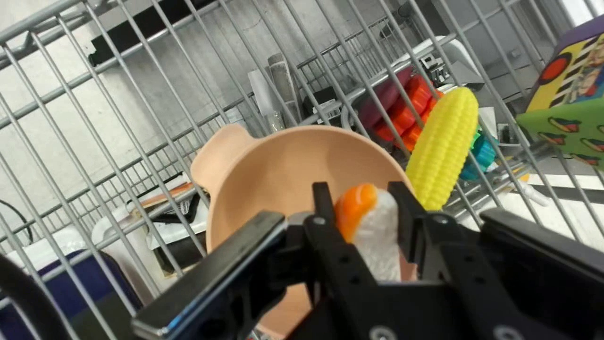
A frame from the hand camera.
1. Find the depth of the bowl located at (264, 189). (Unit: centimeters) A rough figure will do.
22
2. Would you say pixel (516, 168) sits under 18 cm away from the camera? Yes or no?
No
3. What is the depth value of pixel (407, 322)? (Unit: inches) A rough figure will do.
3
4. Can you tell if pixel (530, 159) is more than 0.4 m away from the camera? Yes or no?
No
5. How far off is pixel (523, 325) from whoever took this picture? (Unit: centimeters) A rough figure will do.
7
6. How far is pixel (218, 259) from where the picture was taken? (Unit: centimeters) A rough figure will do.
10
